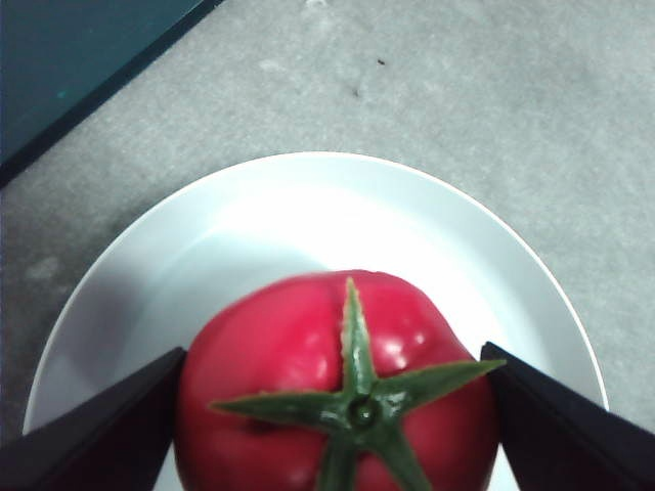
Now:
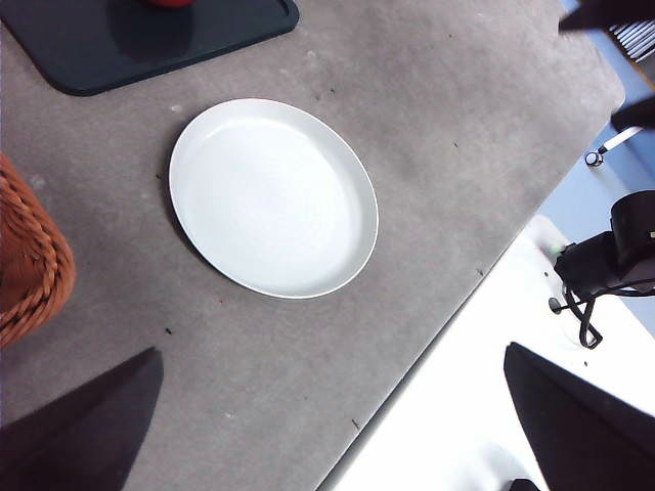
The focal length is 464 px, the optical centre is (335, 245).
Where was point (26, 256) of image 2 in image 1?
out of view
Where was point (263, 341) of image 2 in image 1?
out of view
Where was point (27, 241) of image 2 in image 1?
out of view
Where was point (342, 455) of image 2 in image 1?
out of view
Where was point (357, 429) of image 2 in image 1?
out of view
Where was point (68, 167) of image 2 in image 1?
out of view
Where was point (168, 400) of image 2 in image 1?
out of view
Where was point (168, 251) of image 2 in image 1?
out of view
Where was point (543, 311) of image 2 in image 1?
out of view
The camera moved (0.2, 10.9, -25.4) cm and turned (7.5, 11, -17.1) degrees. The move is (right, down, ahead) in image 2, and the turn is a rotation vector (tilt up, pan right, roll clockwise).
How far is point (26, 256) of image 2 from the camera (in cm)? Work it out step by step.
Same point in image 1: out of view, so can't triangulate
Depth by eye ≈ 26.0 cm
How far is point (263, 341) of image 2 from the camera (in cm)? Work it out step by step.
Same point in image 1: out of view, so can't triangulate
Depth by eye ≈ 35.5 cm
